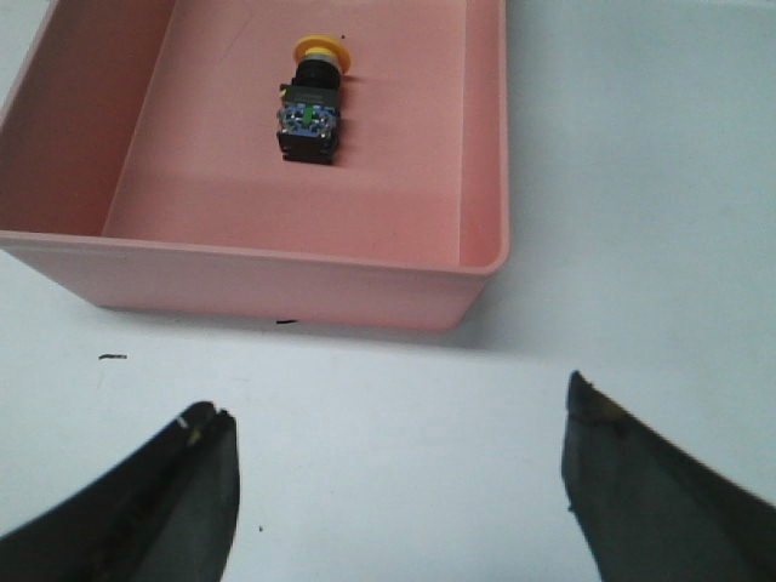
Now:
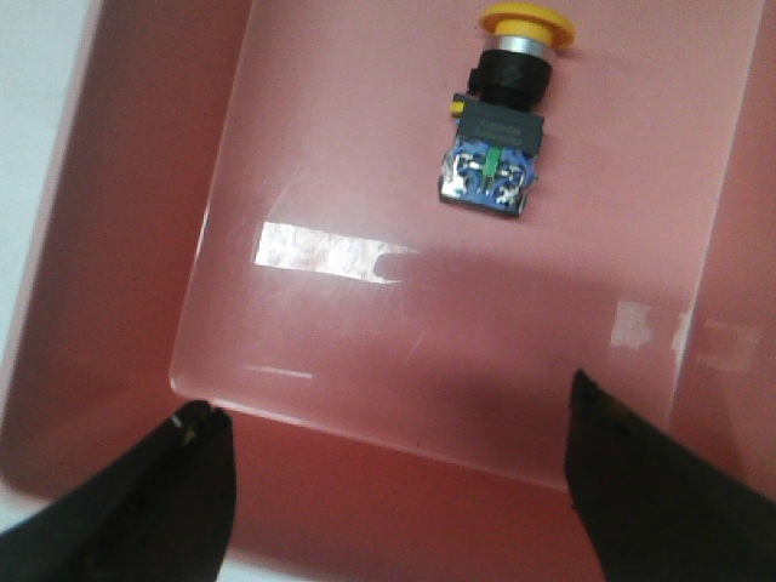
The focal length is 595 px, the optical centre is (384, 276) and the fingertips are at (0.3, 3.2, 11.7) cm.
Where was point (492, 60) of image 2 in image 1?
[302, 66]
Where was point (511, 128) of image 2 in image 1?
[319, 96]
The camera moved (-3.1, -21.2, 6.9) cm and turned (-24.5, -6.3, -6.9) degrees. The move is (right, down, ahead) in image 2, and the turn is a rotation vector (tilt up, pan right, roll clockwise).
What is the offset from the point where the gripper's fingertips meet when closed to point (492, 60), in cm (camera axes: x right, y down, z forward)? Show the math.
Same point in image 1: (302, 66)
Lens distortion: small
Without the rotation = (302, 66) rotated by (24.5, 6.3, 6.9) degrees = (406, -301)
Shift in y = -301 - 60 = -361 px
Pixels from centre = -301 - 276 = -577 px
Depth = (focal length * move down - pixels from centre * move ahead) / shift = (595 * (-21.2) - (-577) * 6.9) / (-361) = (-12614 - (-3981.3)) / (-361) = -8632.7 / (-361) = 23.9 cm
Right of the camera = (x - centre x) * depth / focal length = (492 - 384) * 23.9 / 595 = 4.3 cm
Down from the camera = (y - centre y) * depth / focal length = (60 - 276) * 23.9 / 595 = -8.7 cm
Offset = (right, down, depth) - fingertips = (4.3, -8.7, 23.9) - (0.3, 3.2, 11.7) = (4.0, -11.9, 12.2) cm
Between the fingers? no
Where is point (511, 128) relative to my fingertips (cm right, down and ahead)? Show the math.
Same point in image 1: (319, 96)
Lens distortion: small
Without the rotation = (319, 96) rotated by (24.5, 6.3, 6.9) degrees = (423, -250)
Shift in y = -250 - 128 = -378 px
Pixels from centre = -250 - 276 = -526 px
Depth = (focal length * move down - pixels from centre * move ahead) / shift = (595 * (-21.2) - (-526) * 6.9) / (-378) = (-12614 - (-3629.4)) / (-378) = -8984.6 / (-378) = 23.8 cm
Right of the camera = (x - centre x) * depth / focal length = (511 - 384) * 23.8 / 595 = 5.1 cm
Down from the camera = (y - centre y) * depth / focal length = (128 - 276) * 23.8 / 595 = -5.9 cm
Offset = (right, down, depth) - fingertips = (5.1, -5.9, 23.8) - (0.3, 3.2, 11.7) = (4.8, -9.1, 12.1) cm
Between the fingers? no
